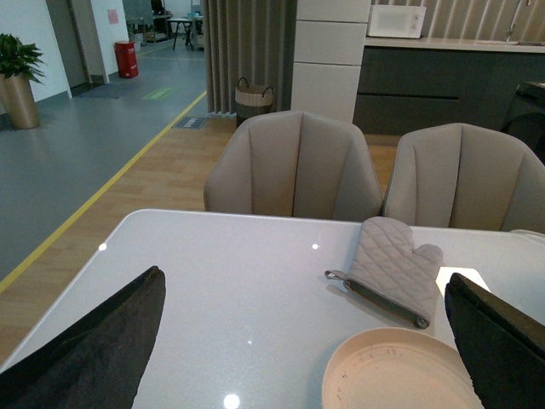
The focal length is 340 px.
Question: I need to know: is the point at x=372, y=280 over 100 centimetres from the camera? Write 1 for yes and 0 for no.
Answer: 0

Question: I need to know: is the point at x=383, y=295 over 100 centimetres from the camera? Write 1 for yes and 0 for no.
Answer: 0

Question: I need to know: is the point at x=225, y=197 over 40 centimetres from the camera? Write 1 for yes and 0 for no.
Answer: 1

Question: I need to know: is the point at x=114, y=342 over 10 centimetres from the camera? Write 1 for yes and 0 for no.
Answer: 0

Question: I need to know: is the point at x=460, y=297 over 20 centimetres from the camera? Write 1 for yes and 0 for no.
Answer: 0

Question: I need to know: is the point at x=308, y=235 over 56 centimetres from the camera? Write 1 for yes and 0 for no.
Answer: 1

